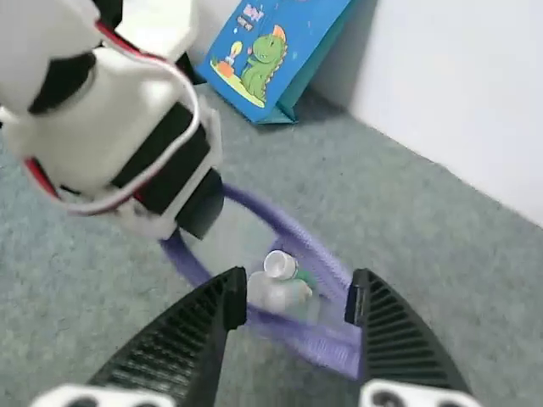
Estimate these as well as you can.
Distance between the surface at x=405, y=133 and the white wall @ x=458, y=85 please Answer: Roughly 9.8 cm in a straight line.
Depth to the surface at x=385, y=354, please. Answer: It's 8.6 cm away.
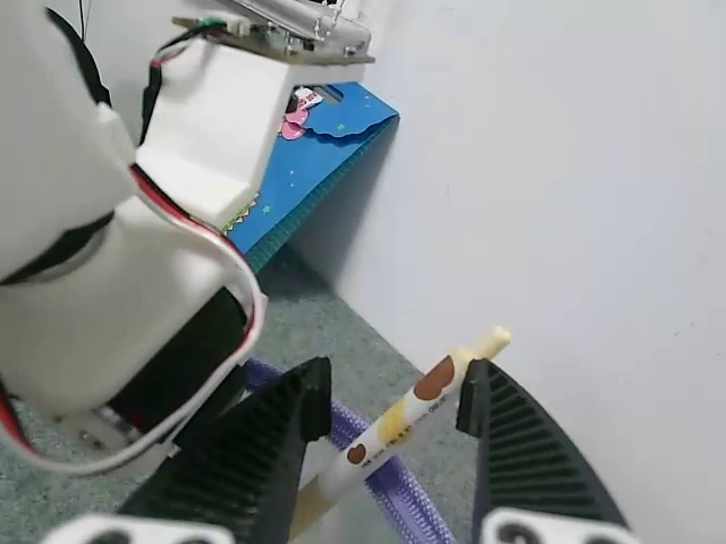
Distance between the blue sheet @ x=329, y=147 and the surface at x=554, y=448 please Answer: Roughly 48.1 cm in a straight line.
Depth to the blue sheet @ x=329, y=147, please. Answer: It's 53.7 cm away.
